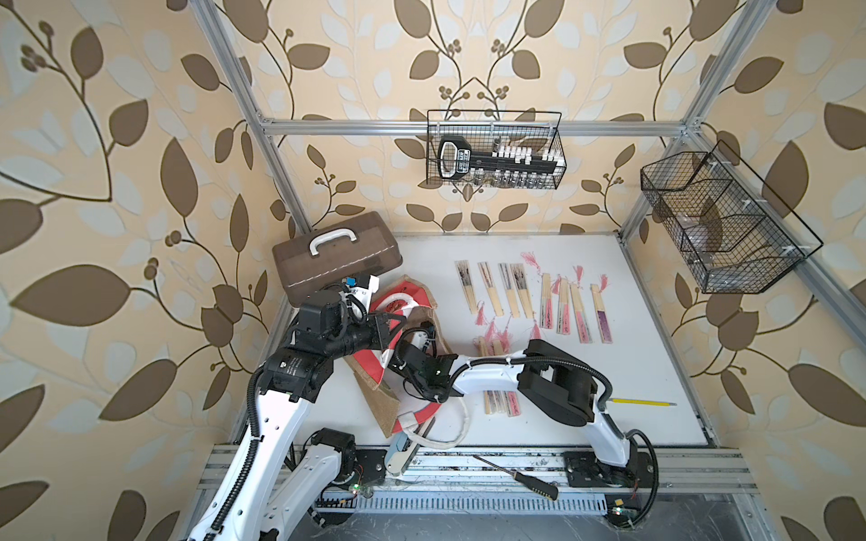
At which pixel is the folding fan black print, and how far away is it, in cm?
(462, 267), 112.1 cm
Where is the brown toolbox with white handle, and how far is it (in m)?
(365, 246), 0.910 m
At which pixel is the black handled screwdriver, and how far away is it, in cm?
(549, 491), 70.6 cm
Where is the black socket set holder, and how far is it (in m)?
(457, 159), 0.849 m
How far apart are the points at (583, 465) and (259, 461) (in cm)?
67.3
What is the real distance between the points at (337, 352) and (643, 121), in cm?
98.6
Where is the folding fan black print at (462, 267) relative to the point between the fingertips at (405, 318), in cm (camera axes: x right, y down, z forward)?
13.9, -11.0, 42.5
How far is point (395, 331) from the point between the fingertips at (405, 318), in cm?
4.0
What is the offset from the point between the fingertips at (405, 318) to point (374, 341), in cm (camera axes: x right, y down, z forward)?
-4.5, 2.7, -9.0
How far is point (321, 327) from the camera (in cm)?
51.6
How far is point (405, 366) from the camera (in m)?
0.67
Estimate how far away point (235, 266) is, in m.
0.87
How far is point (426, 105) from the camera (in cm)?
90.3
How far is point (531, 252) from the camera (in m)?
1.17
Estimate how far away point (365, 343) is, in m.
0.60
